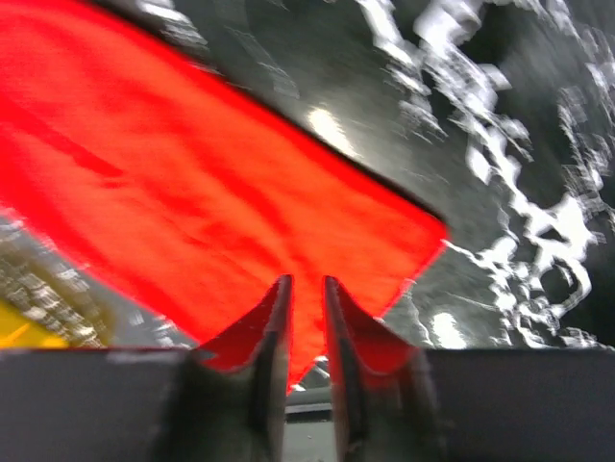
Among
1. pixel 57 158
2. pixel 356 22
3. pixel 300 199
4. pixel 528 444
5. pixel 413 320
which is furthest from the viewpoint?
pixel 57 158

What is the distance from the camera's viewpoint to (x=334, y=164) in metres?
0.22

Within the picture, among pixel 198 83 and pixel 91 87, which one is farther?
pixel 91 87

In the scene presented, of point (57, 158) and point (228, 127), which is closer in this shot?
point (228, 127)

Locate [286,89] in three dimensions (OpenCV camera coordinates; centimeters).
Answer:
(-1.3, -8.0, 20.6)

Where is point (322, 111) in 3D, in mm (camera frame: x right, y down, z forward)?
(6, -68, 206)

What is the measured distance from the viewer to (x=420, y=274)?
0.24 metres

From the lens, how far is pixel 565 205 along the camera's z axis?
188 millimetres

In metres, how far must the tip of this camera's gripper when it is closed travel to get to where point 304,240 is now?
0.10

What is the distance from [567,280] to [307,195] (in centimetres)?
15.6

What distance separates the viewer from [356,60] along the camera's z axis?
18.7cm

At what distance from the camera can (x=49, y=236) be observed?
0.36 meters

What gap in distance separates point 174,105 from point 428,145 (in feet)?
0.50

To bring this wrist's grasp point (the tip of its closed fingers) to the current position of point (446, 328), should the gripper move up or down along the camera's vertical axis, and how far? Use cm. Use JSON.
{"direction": "down", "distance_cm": 4.4}

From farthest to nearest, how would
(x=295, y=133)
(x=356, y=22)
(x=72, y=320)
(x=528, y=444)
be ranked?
(x=72, y=320) → (x=295, y=133) → (x=356, y=22) → (x=528, y=444)

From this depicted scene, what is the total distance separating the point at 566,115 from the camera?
16.8 centimetres

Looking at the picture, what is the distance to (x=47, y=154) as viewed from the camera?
0.29 metres

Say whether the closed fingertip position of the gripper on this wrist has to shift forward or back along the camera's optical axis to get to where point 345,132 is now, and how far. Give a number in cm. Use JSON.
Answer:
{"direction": "forward", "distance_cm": 5.8}

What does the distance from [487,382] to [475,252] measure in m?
0.20

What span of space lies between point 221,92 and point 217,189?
0.209 feet

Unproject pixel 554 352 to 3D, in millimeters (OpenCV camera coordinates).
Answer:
(22, 11, 34)

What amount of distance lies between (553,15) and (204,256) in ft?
0.84

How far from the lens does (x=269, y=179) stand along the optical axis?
23.9 cm

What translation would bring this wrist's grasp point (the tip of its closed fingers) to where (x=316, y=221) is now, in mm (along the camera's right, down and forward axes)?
(5, -28, 94)

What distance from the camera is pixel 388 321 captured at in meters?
0.27

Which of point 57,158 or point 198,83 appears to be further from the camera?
point 57,158

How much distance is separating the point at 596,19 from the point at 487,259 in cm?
12.2
